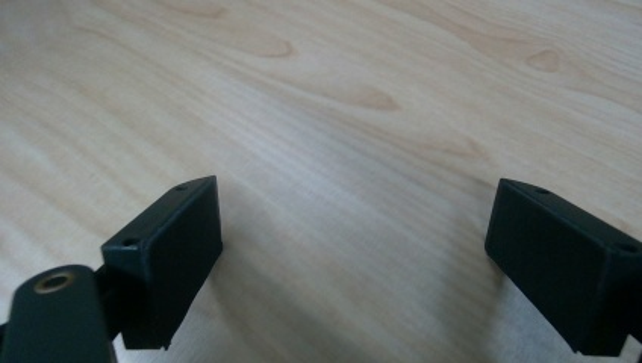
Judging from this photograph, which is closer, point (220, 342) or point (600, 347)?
point (600, 347)

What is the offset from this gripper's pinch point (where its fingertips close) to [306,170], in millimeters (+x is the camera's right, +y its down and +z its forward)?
(-14, -10, 2)

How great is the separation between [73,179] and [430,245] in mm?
121

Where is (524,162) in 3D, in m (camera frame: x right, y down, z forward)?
(0.072, -0.007, 0.115)

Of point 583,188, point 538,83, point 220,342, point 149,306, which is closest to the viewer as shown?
point 149,306

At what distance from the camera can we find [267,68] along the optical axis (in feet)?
0.446

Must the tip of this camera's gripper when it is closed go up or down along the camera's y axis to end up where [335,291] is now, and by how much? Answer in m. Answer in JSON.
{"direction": "down", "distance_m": 0.025}

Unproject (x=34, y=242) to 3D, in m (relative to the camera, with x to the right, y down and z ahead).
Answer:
(-0.089, 0.019, 0.102)

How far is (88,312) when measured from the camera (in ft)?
0.162

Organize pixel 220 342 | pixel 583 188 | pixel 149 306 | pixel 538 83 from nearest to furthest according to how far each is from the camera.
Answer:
1. pixel 149 306
2. pixel 220 342
3. pixel 583 188
4. pixel 538 83

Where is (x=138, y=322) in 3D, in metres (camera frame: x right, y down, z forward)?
(-0.034, 0.027, 0.061)

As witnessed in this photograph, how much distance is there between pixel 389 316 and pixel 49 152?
0.423 ft

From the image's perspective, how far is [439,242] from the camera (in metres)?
0.102

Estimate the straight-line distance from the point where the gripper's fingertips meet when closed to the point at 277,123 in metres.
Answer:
0.039

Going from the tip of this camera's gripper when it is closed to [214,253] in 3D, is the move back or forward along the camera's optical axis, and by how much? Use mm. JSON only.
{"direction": "back", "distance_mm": 19}

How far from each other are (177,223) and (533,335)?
9.7 centimetres

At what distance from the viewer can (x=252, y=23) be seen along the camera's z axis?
0.489 ft

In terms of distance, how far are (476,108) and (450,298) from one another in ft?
0.240

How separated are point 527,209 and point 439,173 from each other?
40mm

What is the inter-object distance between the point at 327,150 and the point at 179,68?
7.3cm

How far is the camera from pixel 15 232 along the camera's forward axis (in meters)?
0.103

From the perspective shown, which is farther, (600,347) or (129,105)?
(129,105)

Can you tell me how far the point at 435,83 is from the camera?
13.2cm

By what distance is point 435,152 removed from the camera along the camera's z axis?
11.7cm

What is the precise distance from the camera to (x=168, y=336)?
65mm

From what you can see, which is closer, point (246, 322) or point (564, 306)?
point (564, 306)

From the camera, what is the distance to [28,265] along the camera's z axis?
98 mm
